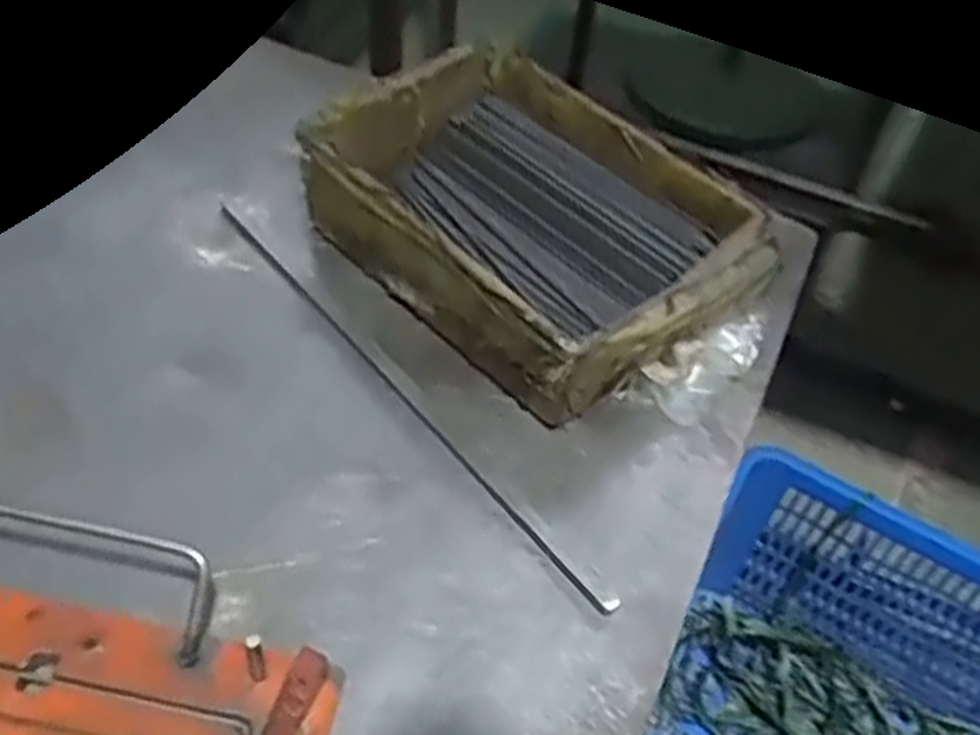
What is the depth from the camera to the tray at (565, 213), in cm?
61.0
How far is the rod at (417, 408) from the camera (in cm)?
56.0
